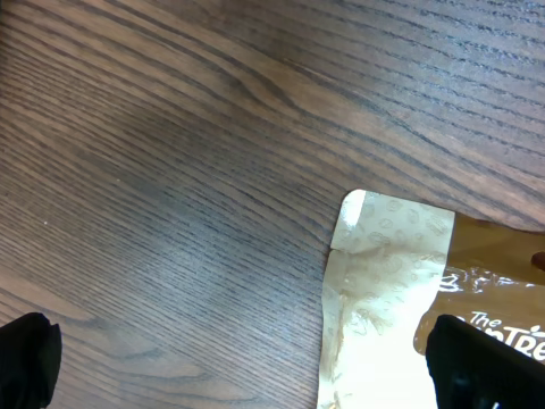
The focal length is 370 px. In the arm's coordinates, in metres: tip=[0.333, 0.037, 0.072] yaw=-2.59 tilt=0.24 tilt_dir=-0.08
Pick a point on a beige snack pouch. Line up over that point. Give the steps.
Beige snack pouch: at (425, 263)
Where the gripper would land: (262, 224)
Gap right in the image: about 0.071 m
Gap up in the image: about -0.010 m
Image right, in the arm's axes = (cos(yaw), sin(yaw)) = (cos(-2.59), sin(-2.59)) = (-0.852, -0.524)
Image up, in the arm's axes = (-sin(yaw), cos(yaw)) = (0.524, -0.852)
Move = gap right * image right + gap up * image up = 0.071 * (-0.852, -0.524) + (-0.010) * (0.524, -0.852) = (-0.066, -0.029) m
New position = tip + move = (0.333, 0.037) + (-0.066, -0.029) = (0.267, 0.008) m
Length of the move = sqrt((-0.066)^2 + (-0.029)^2) = 0.072 m
Lined up already (within 0.02 m)? 0.072 >= 0.02, so no
